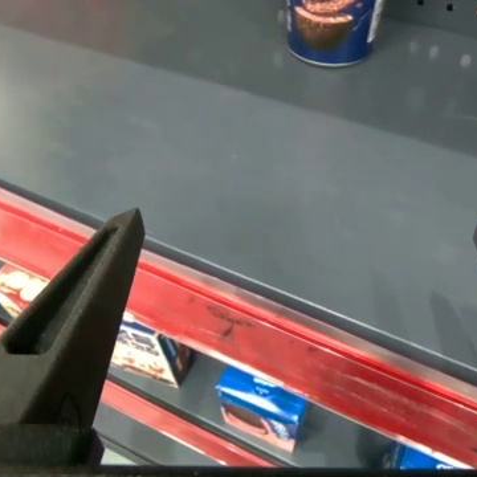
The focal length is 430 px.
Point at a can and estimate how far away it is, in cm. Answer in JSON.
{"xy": [331, 25], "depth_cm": 28.6}
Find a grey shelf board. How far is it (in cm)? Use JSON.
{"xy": [314, 176], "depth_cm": 24.4}
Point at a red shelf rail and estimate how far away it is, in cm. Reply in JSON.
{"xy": [418, 404], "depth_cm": 18.4}
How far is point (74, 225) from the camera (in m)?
0.23
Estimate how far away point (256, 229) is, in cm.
22.3
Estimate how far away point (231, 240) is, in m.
0.22
